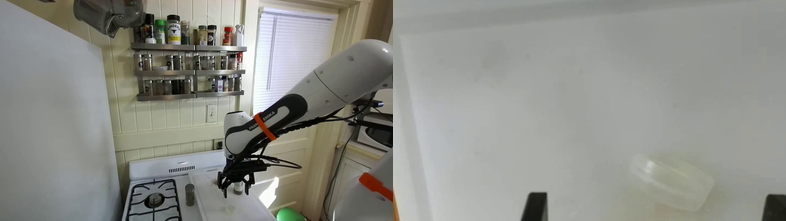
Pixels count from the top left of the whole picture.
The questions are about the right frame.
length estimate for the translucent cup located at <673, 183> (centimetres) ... 5
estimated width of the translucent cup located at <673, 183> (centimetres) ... 3
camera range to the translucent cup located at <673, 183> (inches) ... 10
